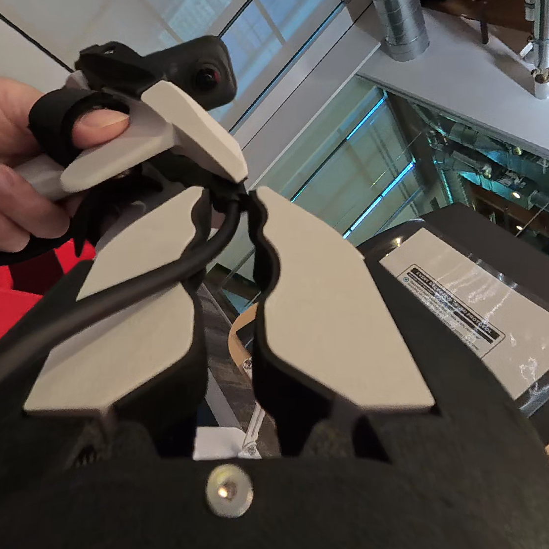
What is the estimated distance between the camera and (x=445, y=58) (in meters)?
3.114

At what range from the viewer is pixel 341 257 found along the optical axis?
0.322 feet

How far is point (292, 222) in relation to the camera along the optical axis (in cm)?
10.8

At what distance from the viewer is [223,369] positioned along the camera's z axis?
272.3cm

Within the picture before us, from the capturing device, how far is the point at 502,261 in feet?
1.834

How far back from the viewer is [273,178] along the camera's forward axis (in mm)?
3823

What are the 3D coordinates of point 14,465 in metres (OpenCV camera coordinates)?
(-0.037, 0.026, 0.058)

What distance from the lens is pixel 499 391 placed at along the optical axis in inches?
2.92

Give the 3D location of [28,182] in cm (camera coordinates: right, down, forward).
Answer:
(-11.7, -4.5, 17.2)

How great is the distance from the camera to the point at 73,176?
139mm

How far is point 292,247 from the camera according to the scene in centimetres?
10.0

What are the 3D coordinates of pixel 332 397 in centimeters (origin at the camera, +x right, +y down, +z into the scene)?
(0.9, 1.9, 7.1)
